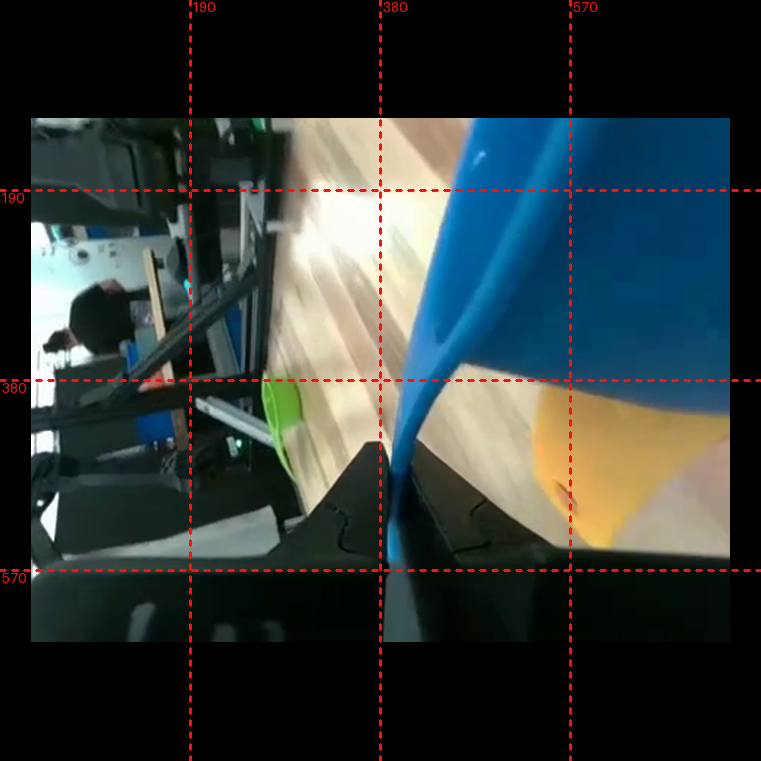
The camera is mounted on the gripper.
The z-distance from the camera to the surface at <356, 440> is 0.4 meters.
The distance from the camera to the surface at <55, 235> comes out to 3.2 meters.
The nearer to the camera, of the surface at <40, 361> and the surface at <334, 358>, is the surface at <334, 358>.
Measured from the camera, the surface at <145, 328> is 2.7 meters away.
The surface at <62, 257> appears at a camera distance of 3.2 meters.
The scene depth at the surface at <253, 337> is 0.7 meters.
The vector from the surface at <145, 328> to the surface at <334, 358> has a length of 2.6 meters.
